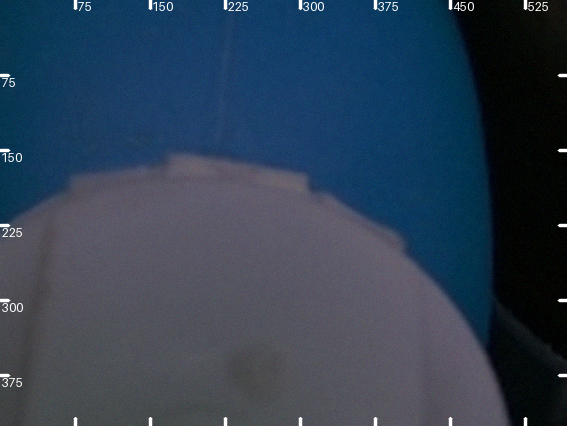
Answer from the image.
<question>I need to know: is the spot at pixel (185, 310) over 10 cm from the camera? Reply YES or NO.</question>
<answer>NO.</answer>
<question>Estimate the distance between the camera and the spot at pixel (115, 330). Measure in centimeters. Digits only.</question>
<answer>5.7</answer>
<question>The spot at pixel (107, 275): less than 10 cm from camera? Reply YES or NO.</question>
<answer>YES.</answer>
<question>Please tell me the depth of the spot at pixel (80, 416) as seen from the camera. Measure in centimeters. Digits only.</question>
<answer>5.5</answer>
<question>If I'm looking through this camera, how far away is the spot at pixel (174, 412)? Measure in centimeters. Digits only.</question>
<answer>5.6</answer>
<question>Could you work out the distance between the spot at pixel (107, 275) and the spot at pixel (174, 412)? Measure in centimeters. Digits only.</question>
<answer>1.0</answer>
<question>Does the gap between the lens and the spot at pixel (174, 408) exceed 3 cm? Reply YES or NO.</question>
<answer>YES.</answer>
